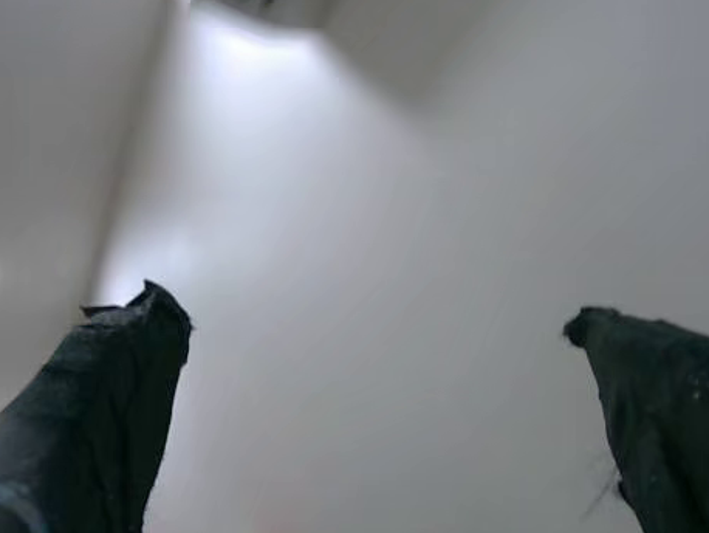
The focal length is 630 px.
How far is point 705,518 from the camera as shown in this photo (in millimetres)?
74

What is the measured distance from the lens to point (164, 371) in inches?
3.68

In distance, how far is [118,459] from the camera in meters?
0.075

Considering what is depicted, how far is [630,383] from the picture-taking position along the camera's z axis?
9.0 centimetres

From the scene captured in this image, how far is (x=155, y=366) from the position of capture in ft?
0.295

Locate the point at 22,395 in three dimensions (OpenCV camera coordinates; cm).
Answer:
(-3.7, 1.4, 6.9)

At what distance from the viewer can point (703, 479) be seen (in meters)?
0.075

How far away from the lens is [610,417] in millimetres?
96

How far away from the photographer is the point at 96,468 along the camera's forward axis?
0.229 feet

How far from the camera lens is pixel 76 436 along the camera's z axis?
0.066m
